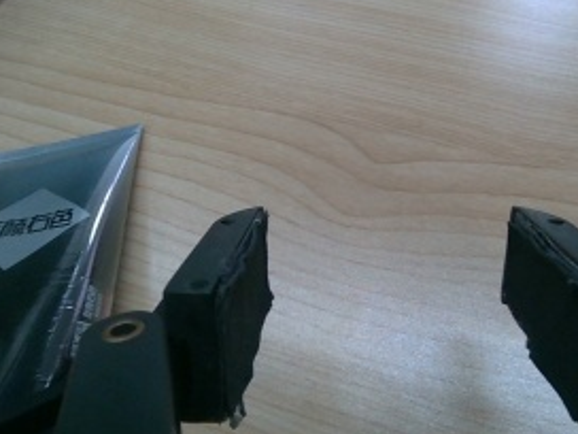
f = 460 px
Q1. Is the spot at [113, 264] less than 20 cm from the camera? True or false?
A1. true

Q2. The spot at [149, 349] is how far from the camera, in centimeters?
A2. 6.6 cm

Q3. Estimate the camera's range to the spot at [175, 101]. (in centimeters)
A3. 21.0 cm

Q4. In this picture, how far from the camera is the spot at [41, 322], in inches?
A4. 5.4 in

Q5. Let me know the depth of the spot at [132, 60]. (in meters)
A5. 0.229 m

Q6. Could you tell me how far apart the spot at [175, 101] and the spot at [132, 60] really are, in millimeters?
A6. 38 mm

